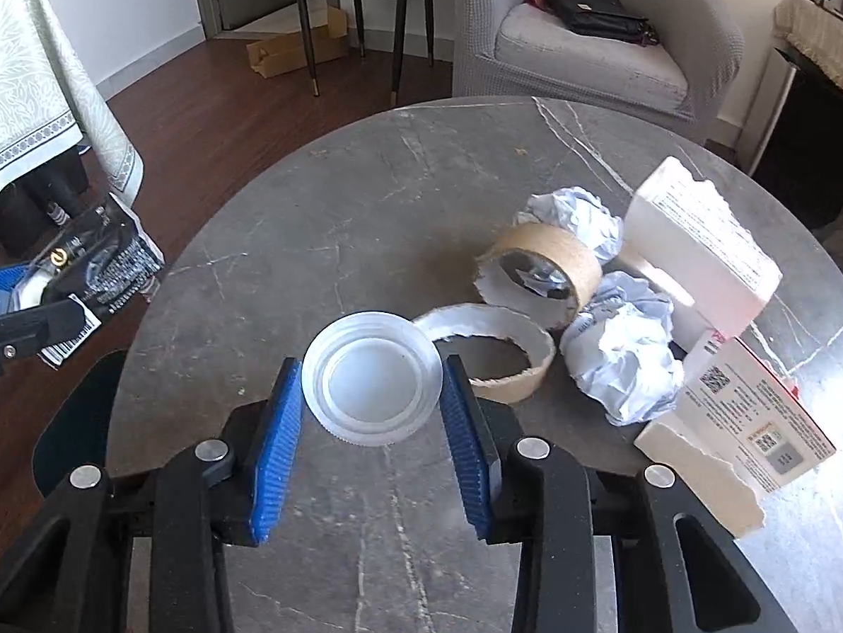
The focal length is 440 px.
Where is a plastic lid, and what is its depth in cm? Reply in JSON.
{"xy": [372, 384], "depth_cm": 12.2}
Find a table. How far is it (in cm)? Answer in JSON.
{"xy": [300, 200], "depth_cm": 25.2}
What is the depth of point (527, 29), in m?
0.894
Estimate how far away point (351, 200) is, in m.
0.250
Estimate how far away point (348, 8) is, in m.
1.624
